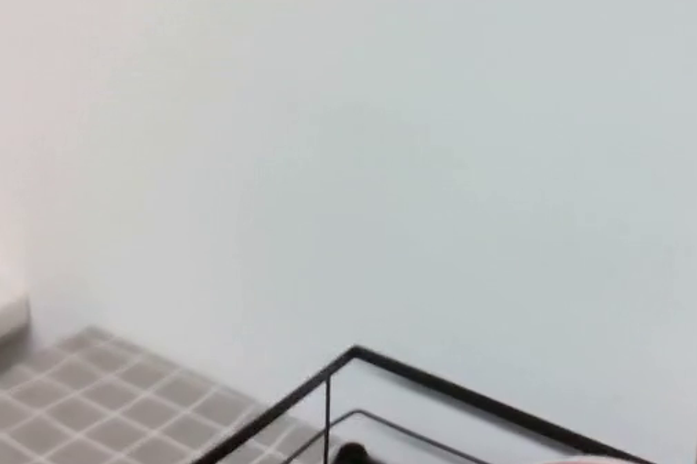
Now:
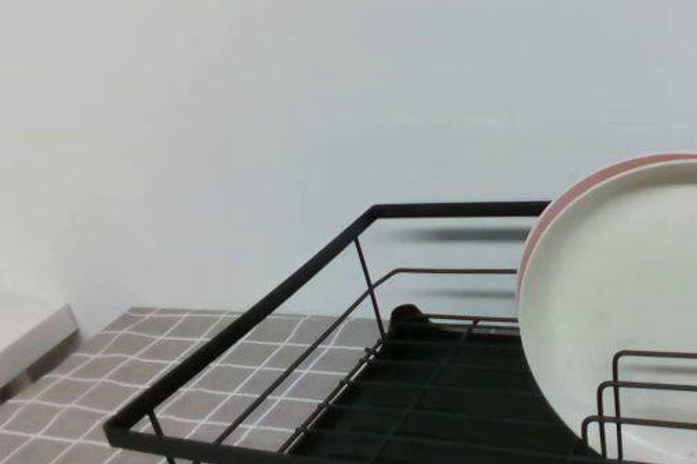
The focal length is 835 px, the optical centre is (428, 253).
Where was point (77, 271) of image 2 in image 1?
[49, 274]
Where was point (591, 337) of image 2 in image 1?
out of view
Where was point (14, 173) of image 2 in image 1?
[19, 164]
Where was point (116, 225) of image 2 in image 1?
[102, 252]
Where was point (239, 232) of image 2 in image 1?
[220, 309]
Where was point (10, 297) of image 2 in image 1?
out of view
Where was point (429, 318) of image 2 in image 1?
out of view
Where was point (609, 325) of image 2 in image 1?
out of view
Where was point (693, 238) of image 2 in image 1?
out of view
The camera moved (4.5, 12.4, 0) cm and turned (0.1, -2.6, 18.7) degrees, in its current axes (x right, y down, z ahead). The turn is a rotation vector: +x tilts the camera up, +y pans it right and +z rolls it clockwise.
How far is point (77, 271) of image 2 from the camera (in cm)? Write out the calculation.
Match in image 1: (49, 274)
Lens distortion: small
Corrected for the turn = (49, 274) rotated by (-0.1, 2.6, -18.7) degrees = (119, 387)
Shift in y = 387 - 271 = 116 px
Pixels from centre = 387 - 253 = 134 px
Depth = (focal length * move down - pixels from centre * move ahead) / shift = (835 * 12.4 - 134 * 0) / 116 = (10354 - 0) / 116 = 10354 / 116 = 89.3 cm
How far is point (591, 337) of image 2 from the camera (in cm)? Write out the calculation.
Match in image 1: out of view, so can't triangulate
Depth ~ 45.5 cm
